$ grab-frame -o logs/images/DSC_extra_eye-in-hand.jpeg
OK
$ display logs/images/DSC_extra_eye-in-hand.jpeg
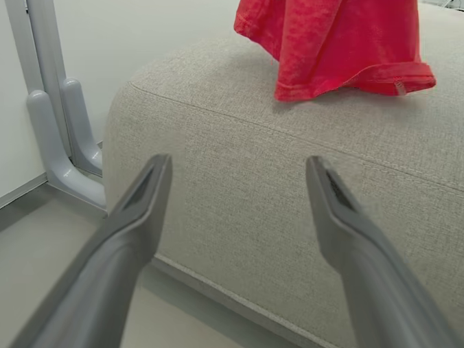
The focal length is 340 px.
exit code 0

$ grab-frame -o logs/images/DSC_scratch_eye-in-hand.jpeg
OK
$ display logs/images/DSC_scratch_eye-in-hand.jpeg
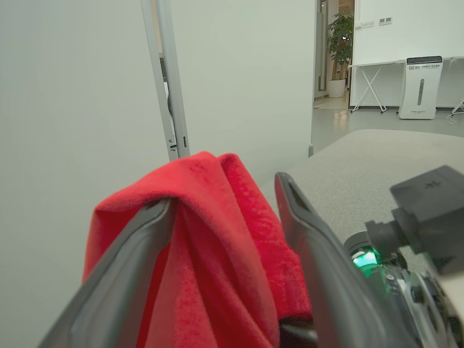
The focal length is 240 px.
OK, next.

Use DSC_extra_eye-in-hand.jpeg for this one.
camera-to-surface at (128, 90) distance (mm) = 399
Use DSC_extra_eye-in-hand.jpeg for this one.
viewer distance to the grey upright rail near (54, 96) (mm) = 590
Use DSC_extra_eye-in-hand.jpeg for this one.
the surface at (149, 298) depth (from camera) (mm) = 525
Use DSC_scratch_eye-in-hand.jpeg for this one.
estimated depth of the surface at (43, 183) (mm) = 496
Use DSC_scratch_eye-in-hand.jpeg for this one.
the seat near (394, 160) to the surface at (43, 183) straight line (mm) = 975
